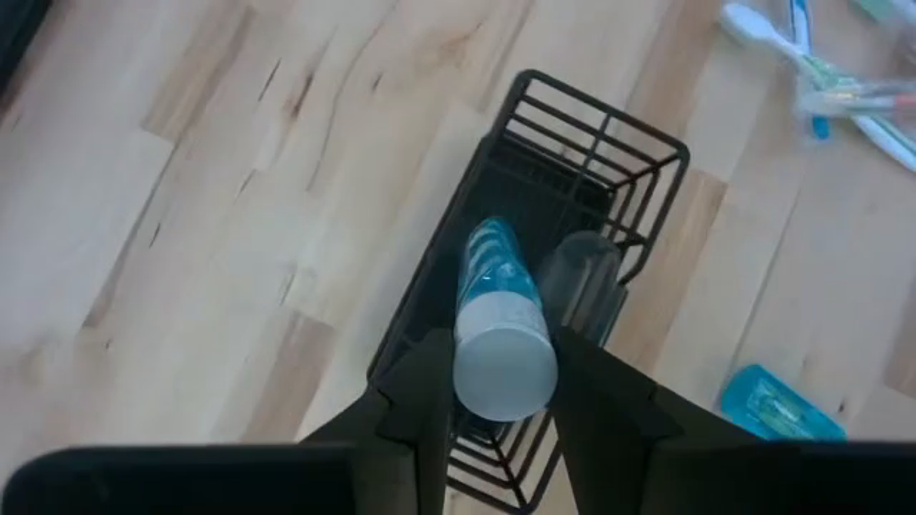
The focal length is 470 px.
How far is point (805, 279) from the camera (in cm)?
28.5
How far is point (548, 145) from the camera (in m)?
0.277
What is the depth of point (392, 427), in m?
0.061
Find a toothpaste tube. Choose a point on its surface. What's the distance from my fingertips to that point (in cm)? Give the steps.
Where the fingertips would meet: at (503, 343), depth ≈ 11.0 cm
Toothpaste tube: at (500, 322), depth ≈ 9.4 cm
Forward = object depth - fingertip depth = 9.4 - 11.0 = -1.6 cm
Right of the fingertips ≈ -0.2 cm
Down from the fingertips ≈ -0.7 cm
Total distance = √(forward² + right² + down²) = √((-1.6)² + (-0.2)² + (-0.7)²) = 1.8 cm
